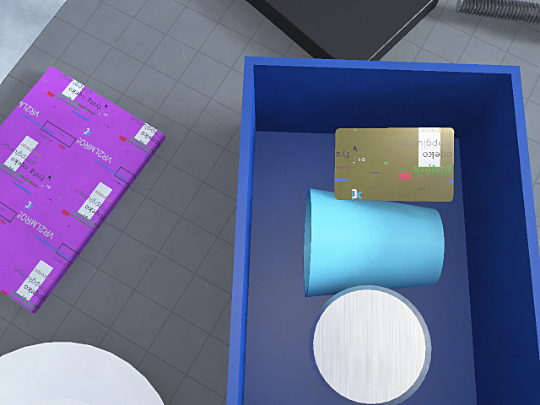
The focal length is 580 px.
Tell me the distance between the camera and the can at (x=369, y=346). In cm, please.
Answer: 40.0
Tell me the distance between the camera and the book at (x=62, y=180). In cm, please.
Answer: 50.6
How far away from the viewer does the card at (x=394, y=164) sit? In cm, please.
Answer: 42.7
